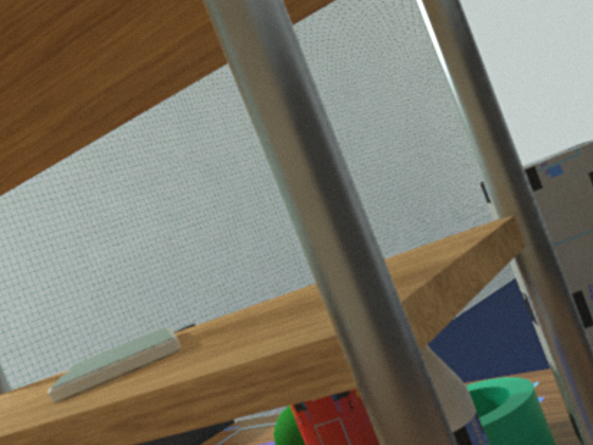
- what's the gap in depth from the phone seen at (x=115, y=366) to the spot at (x=549, y=393)
In centimeters, please.
= 28.9
- How far is the spot at (x=173, y=5) from where the picture was taken? In centimeters, please.
= 33.7
- At what distance from the camera does the spot at (x=189, y=55) appear? In centimeters, please.
= 42.1
